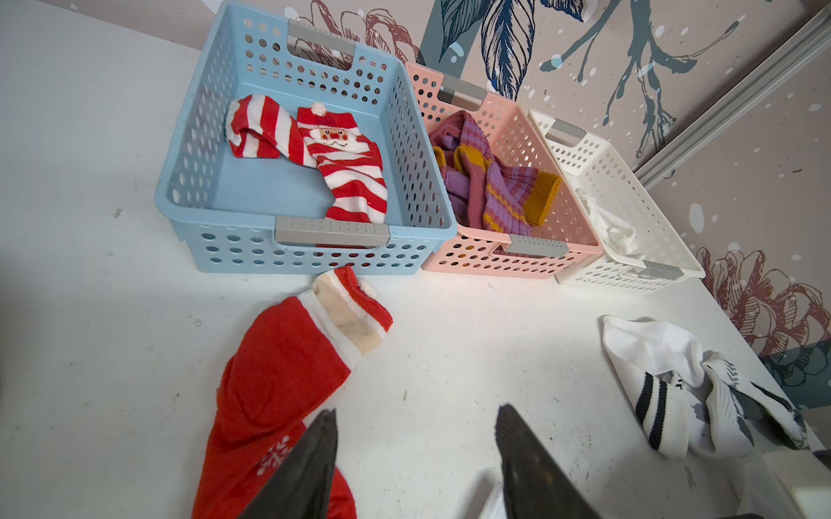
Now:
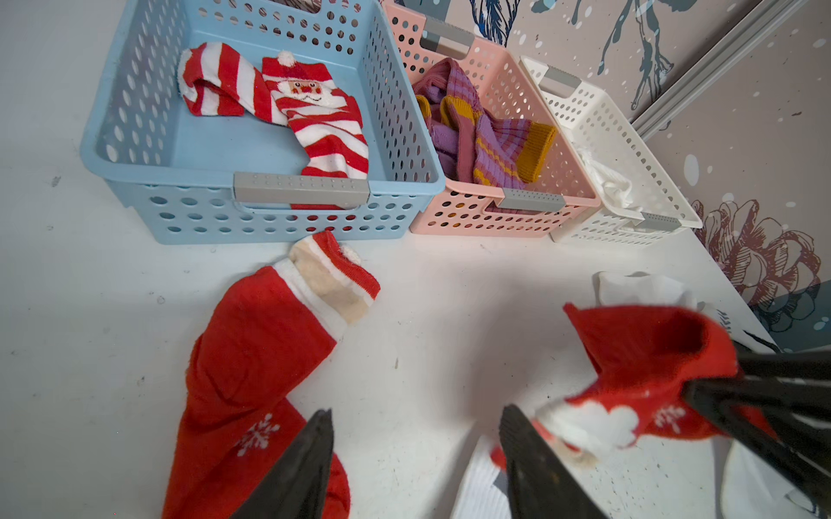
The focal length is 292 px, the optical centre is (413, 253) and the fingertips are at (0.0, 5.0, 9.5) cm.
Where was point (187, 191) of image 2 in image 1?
[234, 230]
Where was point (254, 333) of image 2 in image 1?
[278, 358]
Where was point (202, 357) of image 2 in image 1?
[232, 378]
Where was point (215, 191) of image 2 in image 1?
[257, 231]
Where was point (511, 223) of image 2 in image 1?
[517, 265]
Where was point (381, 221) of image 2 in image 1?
[397, 259]
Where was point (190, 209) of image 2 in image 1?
[233, 244]
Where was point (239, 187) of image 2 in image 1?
[279, 229]
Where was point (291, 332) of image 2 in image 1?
[310, 359]
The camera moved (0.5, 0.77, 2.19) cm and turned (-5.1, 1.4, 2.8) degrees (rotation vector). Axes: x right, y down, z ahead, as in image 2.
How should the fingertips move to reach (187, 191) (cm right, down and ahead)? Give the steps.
Same point in image 1: (234, 230)
Lens distortion: small
Corrected for the turn = (234, 230) rotated by (5.1, -1.4, -2.8) degrees = (221, 212)
Disparity in x = 221 − 187 = 34 px
Pixels from centre = 221 − 413 = -192 px
Depth = (focal length × move right − pixels from centre × move ahead) / disparity = (292 × 0.5 − (-192) × 2.19) / 34 = (146 − (-420.48)) / 34 = 566.48 / 34 = 16.7 cm
Right of the camera ≈ -13.0 cm
Down from the camera ≈ -3.3 cm
From the fingertips = (right, down, depth) − fingertips = (-13.0, -3.3, 16.7) − (0.0, 5.0, 9.5) = (-13.0, -8.3, 7.2) cm
Between the fingers? no
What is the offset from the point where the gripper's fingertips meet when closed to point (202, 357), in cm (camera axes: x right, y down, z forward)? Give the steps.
Same point in image 1: (232, 378)
Lens distortion: small
Corrected for the turn = (232, 378) rotated by (5.1, -1.4, -2.8) degrees = (234, 358)
Disparity in x = 234 − 202 = 32 px
Pixels from centre = 234 − 413 = -179 px
Depth = (focal length × move right − pixels from centre × move ahead) / disparity = (292 × 0.5 − (-179) × 2.19) / 32 = (146 − (-392.01)) / 32 = 538.01 / 32 = 16.8 cm
Right of the camera ≈ -12.1 cm
Down from the camera ≈ 5.6 cm
From the fingertips = (right, down, depth) − fingertips = (-12.1, 5.6, 16.8) − (0.0, 5.0, 9.5) = (-12.1, 0.6, 7.3) cm
Between the fingers? no
